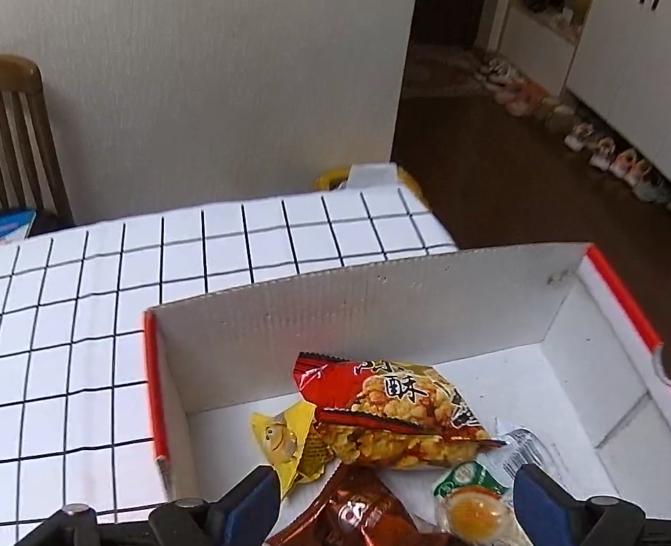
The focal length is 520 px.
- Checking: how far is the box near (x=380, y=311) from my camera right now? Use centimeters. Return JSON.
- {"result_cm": 31.3}
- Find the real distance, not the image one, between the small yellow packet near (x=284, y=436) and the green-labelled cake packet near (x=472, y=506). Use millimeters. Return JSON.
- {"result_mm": 115}
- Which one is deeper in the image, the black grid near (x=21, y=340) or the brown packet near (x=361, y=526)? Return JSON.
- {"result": "black grid"}
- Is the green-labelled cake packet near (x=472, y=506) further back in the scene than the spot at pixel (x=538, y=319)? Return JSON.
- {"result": false}
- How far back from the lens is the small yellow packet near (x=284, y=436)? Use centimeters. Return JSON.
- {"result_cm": 29.1}
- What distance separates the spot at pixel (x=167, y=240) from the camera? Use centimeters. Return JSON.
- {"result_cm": 45.6}
